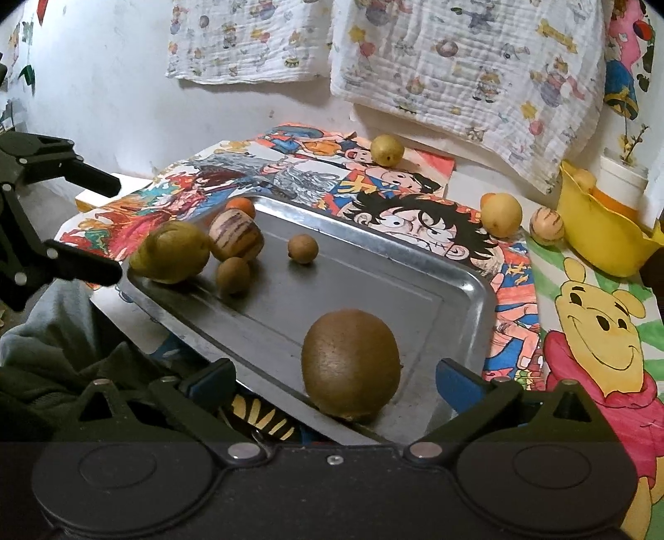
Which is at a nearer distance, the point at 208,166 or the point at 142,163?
the point at 208,166

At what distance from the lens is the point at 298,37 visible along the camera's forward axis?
441 millimetres

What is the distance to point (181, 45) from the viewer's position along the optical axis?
0.551 m

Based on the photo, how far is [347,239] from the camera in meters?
0.317

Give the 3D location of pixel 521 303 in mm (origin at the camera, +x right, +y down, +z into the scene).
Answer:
(171, 16, 250)

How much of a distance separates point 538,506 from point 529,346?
206mm

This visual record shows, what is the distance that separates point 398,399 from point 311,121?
1.929 feet

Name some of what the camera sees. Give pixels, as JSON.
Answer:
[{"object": "yellow bowl", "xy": [601, 237]}, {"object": "white cup", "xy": [623, 176]}]

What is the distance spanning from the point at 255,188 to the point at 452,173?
349mm

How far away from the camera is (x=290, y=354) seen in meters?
0.213

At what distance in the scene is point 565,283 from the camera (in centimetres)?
30.5

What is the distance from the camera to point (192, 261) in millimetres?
230

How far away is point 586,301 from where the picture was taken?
0.932 ft

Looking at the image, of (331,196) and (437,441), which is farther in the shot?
(331,196)

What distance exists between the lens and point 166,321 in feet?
0.655

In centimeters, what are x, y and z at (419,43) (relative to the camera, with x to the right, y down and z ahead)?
(13.8, -40.0, 38.2)

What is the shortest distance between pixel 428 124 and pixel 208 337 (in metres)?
0.476

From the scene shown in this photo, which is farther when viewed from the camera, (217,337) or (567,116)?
(567,116)
